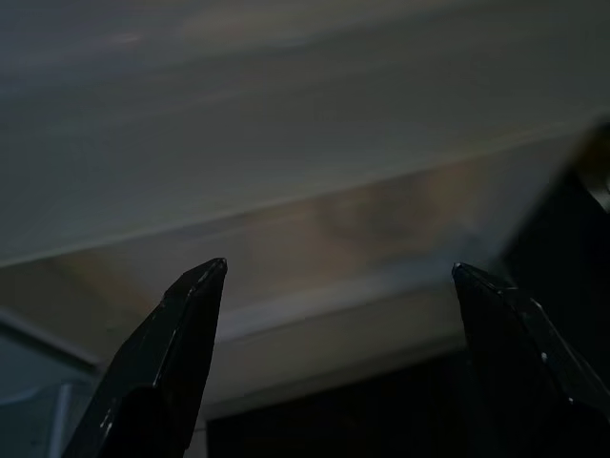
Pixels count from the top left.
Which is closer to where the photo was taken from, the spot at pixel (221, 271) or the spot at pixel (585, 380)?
The spot at pixel (585, 380) is closer to the camera.
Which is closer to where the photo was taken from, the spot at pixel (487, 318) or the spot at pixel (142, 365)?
The spot at pixel (142, 365) is closer to the camera.
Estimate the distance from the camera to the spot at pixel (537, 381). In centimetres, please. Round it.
It's about 7 centimetres away.
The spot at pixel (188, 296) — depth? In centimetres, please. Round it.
Around 8 centimetres.
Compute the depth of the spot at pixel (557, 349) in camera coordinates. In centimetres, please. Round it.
7 centimetres from the camera.
